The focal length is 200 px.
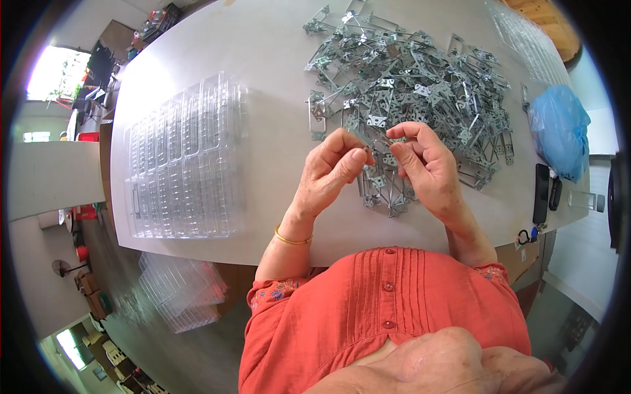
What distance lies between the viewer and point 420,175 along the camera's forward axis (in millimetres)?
220

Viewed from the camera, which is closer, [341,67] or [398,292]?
[398,292]

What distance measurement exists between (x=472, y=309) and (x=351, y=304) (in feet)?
0.54

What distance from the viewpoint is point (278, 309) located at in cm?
25.9

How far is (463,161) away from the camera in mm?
336

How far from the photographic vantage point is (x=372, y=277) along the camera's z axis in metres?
0.25

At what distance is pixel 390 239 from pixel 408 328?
220 mm

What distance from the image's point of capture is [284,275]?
353 mm

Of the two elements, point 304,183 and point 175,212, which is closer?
point 304,183

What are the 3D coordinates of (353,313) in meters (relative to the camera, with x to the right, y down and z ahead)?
(0.045, 0.135, 0.215)

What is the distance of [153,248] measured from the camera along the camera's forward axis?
19.48 inches

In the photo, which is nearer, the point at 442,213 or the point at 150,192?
the point at 442,213

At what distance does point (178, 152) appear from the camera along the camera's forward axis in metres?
0.37

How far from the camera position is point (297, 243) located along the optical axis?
32.7cm

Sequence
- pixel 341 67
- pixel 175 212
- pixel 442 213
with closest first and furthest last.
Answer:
pixel 442 213 → pixel 341 67 → pixel 175 212

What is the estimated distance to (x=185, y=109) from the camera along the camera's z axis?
35.0cm

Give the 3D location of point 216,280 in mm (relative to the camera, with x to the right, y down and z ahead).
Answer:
(-396, 310, 684)

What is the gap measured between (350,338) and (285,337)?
0.268 feet

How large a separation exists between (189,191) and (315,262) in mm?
313

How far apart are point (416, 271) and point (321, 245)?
0.676 ft

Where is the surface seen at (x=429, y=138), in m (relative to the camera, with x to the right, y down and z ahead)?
(0.135, -0.076, 0.206)

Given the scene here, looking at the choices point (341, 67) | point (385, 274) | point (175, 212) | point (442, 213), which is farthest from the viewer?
point (175, 212)

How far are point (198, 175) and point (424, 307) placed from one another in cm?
46.3
